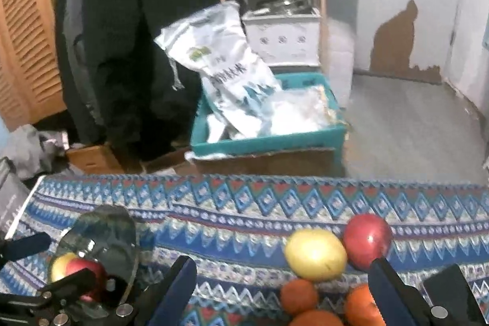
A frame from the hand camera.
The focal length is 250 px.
Question: Not the length, the width: how wide is the yellow pear-like fruit at [315, 253]?
Answer: 7.6 cm

Question: Camera distance of the red apple at [366, 235]?
Answer: It's about 28.3 cm away.

Question: The teal tray at [331, 137] and the yellow pear-like fruit at [315, 253]: which one is nearer to the camera?
Answer: The nearer one is the yellow pear-like fruit.

Question: Estimate the distance between the camera and the medium orange at [362, 313].
Answer: It's about 24.4 cm away.

